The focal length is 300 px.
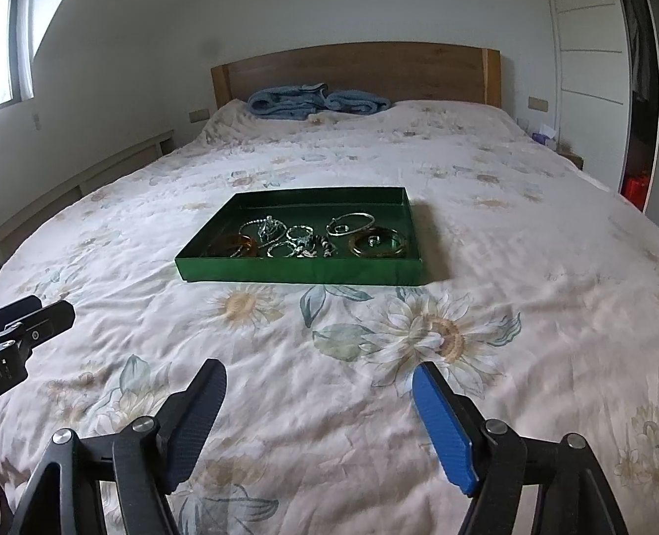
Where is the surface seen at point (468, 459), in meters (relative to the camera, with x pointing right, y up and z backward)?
(0.037, -0.050, -0.062)

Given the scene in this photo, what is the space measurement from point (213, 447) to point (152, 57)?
8.137 ft

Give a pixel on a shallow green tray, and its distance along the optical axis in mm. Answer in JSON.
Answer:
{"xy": [303, 274], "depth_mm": 338}

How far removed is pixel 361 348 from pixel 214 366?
0.171 meters

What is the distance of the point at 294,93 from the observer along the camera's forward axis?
144.9 cm

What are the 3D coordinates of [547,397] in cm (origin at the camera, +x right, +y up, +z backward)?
(17.9, -10.3, -18.5)

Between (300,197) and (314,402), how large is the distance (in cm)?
38.1

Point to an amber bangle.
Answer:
(233, 245)

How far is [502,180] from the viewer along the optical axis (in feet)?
1.924

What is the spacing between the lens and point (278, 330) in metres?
0.285

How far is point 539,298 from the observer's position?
0.904 ft

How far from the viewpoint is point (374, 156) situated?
0.786 m

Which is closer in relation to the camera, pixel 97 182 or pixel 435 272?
pixel 435 272

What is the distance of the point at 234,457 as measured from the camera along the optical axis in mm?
178

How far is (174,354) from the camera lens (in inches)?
10.45

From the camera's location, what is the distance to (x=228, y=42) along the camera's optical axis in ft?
5.147

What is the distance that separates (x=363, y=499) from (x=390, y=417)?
6.5 cm

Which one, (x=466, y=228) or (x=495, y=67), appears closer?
(x=466, y=228)

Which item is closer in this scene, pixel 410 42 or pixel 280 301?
pixel 280 301
